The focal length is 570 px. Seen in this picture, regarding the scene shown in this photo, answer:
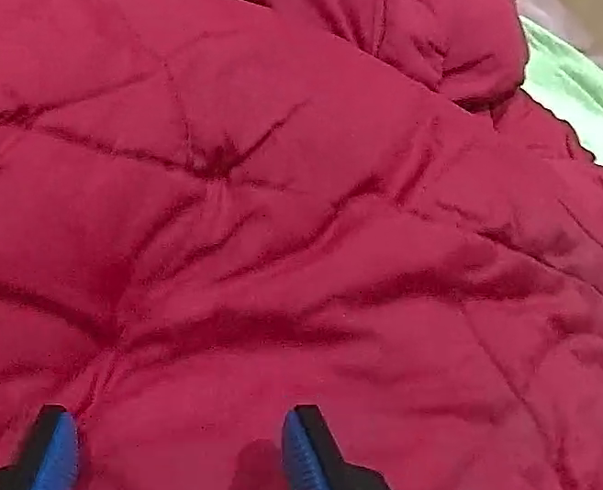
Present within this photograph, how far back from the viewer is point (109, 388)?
128mm

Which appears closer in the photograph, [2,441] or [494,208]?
[2,441]

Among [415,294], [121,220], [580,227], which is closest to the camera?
[121,220]

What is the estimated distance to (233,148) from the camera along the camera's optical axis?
151 mm

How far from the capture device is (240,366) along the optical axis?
0.455 feet

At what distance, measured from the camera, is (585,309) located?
0.206m

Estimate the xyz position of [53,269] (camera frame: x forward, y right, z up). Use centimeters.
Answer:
(12.6, -5.8, -0.6)

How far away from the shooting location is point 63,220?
129mm

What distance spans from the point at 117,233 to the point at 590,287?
0.600 feet

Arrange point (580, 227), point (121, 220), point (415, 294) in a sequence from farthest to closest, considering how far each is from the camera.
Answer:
point (580, 227), point (415, 294), point (121, 220)

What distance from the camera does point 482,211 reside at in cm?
18.6

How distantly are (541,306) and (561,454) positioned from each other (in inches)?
2.06

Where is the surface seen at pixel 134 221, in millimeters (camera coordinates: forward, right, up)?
(137, -41, 6)

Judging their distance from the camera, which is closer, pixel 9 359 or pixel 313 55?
pixel 9 359

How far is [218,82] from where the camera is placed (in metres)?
0.158

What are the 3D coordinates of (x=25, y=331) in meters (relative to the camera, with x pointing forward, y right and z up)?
(0.122, -0.064, -0.020)

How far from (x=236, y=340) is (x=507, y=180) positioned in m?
0.120

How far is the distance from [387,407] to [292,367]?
29 mm

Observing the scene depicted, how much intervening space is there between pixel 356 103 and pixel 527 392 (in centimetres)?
10.8

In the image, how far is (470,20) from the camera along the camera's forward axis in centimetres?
32.5

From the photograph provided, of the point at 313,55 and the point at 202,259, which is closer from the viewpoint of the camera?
the point at 202,259

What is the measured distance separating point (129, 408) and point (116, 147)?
0.066 meters

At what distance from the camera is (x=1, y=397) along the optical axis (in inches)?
4.59
